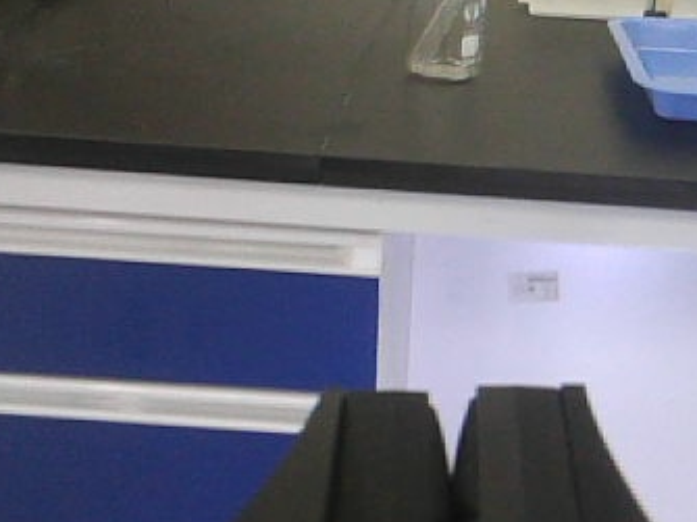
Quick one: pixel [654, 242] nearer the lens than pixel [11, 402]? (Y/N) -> Y.
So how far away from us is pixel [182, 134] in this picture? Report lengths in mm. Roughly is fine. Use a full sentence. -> Seen from the camera, pixel [182, 134] lies at a depth of 762 mm.
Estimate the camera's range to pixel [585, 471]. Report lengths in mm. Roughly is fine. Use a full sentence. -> From the viewpoint of this photo, pixel [585, 471] is 98 mm away.
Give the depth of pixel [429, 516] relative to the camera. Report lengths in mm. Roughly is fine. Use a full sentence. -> Measured from the camera, pixel [429, 516] is 98 mm away.
